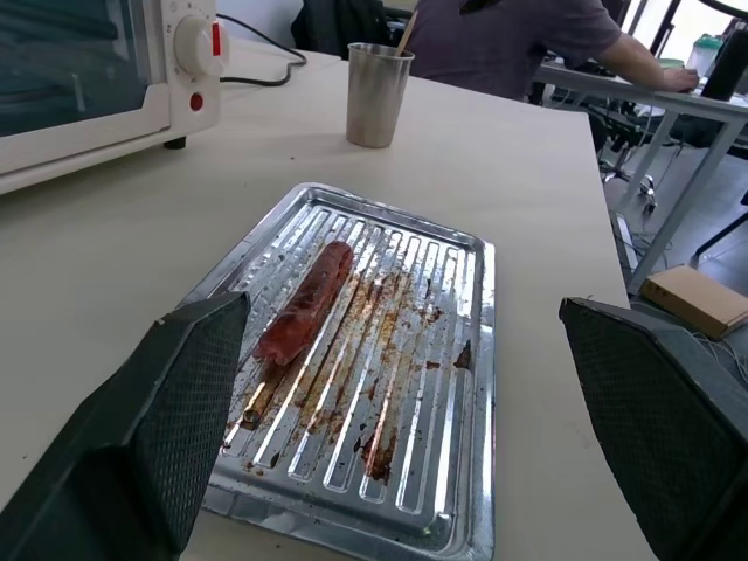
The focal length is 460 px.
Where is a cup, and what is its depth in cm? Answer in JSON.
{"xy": [378, 73], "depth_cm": 42.9}
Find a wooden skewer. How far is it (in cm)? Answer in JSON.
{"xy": [399, 49], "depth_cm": 45.3}
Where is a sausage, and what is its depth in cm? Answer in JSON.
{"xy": [297, 324], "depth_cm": 20.5}
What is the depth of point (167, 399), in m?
0.064
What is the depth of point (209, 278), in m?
0.232
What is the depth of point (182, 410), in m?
0.068
